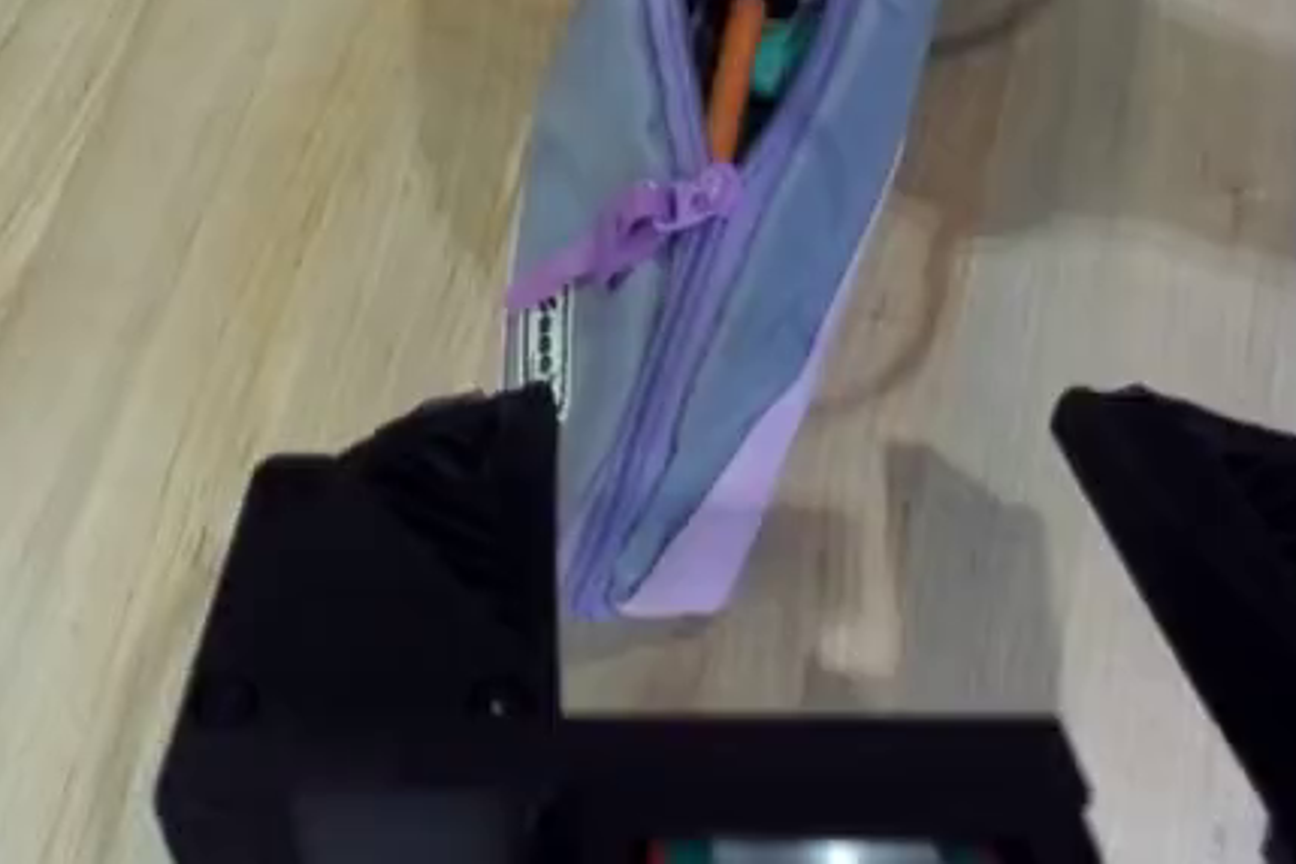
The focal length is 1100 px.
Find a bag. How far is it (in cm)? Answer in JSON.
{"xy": [684, 255], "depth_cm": 23.6}
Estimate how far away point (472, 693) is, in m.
0.103
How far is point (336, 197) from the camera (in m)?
0.341
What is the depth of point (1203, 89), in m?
0.345
